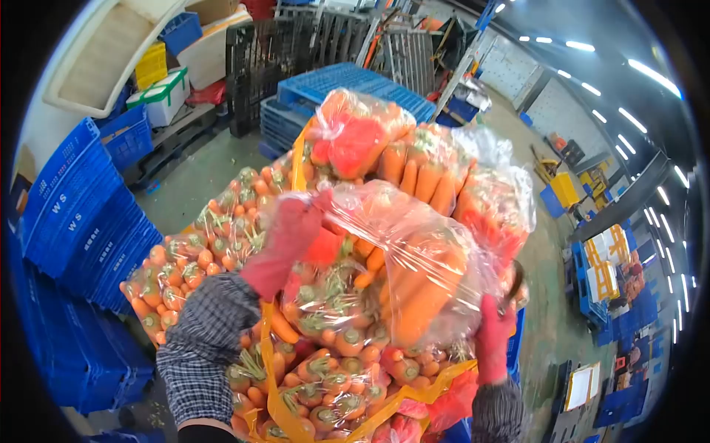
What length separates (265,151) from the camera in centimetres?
174.3

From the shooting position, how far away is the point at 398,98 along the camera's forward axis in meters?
1.702

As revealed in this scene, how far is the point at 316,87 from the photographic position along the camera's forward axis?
142.8 cm

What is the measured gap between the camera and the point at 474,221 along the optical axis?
1.833ft

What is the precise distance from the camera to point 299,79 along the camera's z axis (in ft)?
4.698

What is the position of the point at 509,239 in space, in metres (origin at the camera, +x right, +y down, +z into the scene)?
(0.397, 0.038, 0.491)

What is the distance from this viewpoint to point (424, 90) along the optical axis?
106.60 inches

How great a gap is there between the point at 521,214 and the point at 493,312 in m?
0.369

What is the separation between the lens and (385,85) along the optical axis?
6.033 ft

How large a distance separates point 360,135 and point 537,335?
257.9 cm

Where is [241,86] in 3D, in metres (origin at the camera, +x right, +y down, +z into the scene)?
(-1.013, -1.220, 1.531)

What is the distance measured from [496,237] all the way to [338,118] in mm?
539

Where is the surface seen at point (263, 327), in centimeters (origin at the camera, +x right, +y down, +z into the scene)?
(-19.0, 21.1, 40.6)

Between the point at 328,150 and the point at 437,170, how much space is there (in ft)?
1.033

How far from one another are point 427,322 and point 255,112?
247.0 cm

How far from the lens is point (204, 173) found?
5.364ft

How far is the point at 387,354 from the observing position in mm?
537
